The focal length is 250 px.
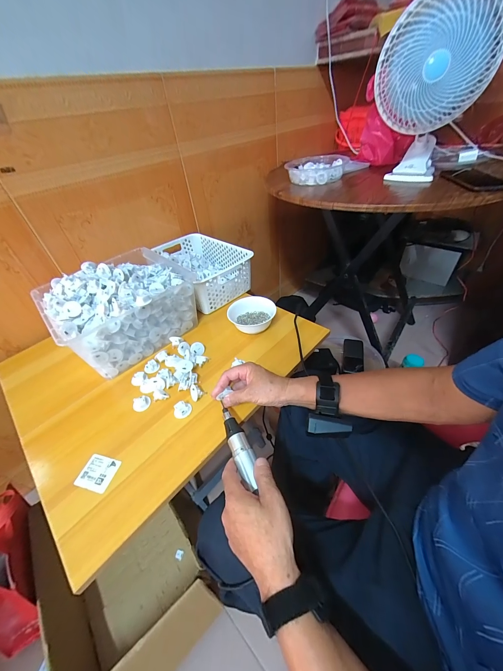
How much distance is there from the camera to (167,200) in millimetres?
751

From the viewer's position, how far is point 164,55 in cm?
80.2

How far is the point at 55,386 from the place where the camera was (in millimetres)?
555

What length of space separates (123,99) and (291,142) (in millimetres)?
568

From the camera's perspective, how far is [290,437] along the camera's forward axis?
1.813 ft

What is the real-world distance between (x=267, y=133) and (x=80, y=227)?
0.655 metres

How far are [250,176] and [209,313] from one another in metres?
0.577

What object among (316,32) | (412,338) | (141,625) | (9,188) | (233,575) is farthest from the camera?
(412,338)

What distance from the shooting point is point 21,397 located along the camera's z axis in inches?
21.10

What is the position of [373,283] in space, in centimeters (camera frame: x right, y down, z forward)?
(63.8, -27.4, 133.1)

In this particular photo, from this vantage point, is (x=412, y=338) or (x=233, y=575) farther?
(x=412, y=338)

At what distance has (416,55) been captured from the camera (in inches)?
19.18

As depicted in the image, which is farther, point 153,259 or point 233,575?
point 153,259

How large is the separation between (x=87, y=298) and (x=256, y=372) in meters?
0.405

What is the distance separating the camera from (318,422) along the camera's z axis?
40.0 cm

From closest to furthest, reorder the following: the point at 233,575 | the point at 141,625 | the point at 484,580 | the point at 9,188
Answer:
the point at 484,580, the point at 233,575, the point at 9,188, the point at 141,625

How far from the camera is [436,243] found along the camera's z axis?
3.975 ft

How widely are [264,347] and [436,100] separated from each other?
2.000 feet

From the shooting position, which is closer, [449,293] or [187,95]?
[187,95]

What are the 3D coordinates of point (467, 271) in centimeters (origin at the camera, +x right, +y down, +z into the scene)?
(97.7, -29.1, 115.2)

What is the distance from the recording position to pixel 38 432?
475 mm

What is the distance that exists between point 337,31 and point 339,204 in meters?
0.617

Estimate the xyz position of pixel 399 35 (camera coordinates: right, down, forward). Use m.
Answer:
(0.278, -0.562, 0.477)
